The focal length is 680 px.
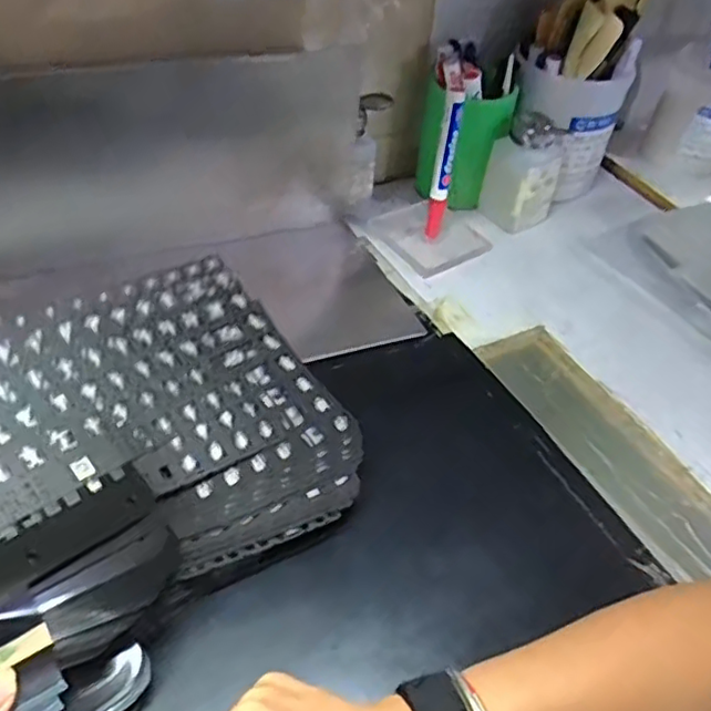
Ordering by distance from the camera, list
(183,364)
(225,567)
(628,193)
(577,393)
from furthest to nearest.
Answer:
(628,193) > (577,393) > (183,364) > (225,567)

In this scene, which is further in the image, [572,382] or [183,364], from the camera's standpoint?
[572,382]

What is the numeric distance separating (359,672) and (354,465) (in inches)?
4.79

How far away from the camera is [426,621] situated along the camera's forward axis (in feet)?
1.31

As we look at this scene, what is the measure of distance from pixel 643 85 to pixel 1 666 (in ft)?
2.93

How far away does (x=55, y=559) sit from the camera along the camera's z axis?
1.075ft

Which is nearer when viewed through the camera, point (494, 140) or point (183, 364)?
point (183, 364)

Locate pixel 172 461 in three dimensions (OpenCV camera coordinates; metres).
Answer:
(-0.106, 0.061, 0.397)

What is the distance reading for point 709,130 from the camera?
2.529 ft

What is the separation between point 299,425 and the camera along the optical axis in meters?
0.45

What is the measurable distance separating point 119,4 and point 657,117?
640 millimetres

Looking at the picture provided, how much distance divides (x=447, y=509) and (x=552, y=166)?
0.39m

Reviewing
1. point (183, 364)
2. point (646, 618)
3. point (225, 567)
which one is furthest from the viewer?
point (183, 364)

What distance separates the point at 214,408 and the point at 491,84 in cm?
47.2

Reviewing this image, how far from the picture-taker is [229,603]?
1.300 ft

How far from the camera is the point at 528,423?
1.691ft

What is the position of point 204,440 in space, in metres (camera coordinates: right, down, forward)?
(-0.092, 0.051, 0.415)

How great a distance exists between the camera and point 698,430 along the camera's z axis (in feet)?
1.73

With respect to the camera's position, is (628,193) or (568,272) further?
(628,193)

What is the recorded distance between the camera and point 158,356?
42.7cm

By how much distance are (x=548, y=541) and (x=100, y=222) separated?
1.426ft

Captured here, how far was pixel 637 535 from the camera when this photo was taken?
455mm

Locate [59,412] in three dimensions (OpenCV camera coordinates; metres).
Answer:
(-0.161, 0.031, 0.372)
